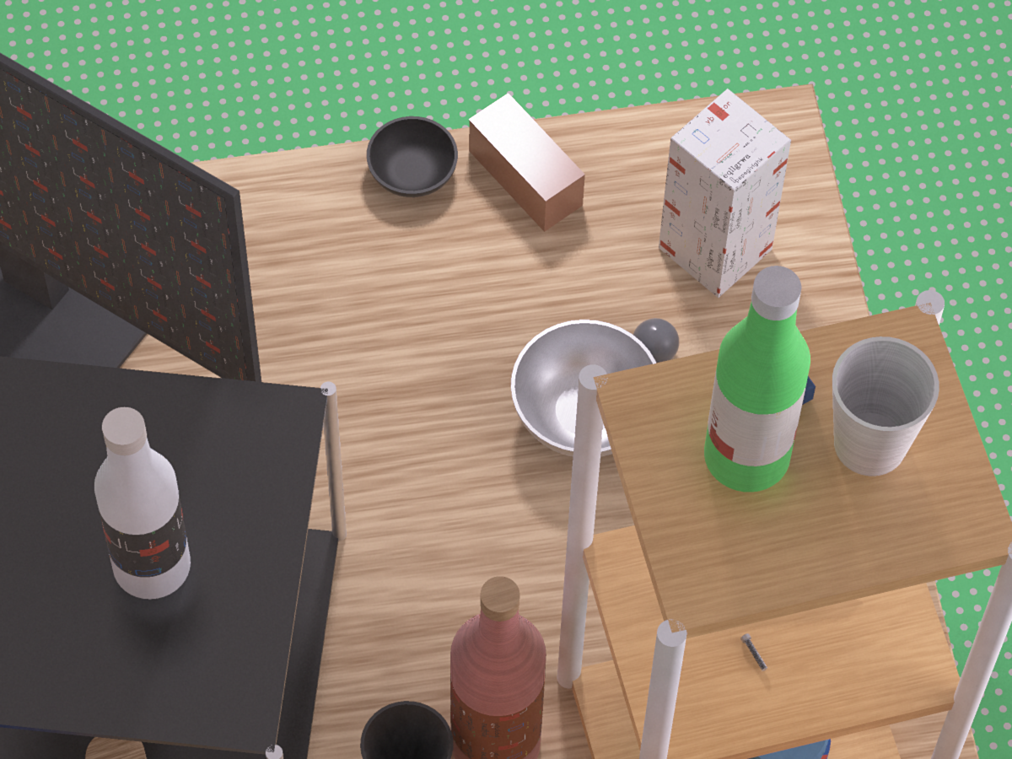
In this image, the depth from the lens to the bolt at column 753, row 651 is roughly 2.36 m.
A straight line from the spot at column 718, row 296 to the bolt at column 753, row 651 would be 0.55 m long.
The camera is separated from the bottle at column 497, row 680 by 2.43 m.
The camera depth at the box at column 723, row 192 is 2.69 m.
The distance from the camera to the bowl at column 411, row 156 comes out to 2.90 m.
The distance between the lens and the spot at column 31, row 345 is 2.79 m.
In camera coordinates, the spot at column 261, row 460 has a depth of 2.45 m.
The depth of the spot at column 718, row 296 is 2.83 m.
